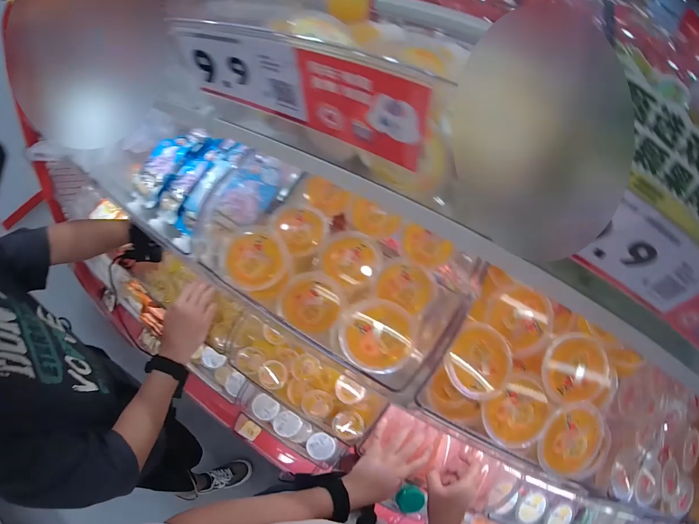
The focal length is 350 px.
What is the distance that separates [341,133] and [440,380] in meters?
0.249

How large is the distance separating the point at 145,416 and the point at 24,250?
1.057 feet

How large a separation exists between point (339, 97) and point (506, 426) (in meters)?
0.299

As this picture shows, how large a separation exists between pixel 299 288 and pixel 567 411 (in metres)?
0.310

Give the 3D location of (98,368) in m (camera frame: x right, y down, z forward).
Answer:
(-0.433, 0.198, 0.480)

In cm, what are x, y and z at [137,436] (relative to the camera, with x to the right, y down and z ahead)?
(-29.0, 25.8, 38.7)

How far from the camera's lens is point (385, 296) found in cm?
38.9

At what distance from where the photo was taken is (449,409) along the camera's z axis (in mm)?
315

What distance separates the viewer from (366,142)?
0.183m

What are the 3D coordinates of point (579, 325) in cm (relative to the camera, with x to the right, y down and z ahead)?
(27.0, 7.6, 33.7)

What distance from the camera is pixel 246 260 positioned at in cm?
35.9

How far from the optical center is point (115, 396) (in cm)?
47.5

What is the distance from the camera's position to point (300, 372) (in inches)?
21.37

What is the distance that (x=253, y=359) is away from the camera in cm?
53.6

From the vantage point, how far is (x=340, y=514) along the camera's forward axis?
1.194 ft

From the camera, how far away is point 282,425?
72.4 cm

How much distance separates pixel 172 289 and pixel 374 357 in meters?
0.432
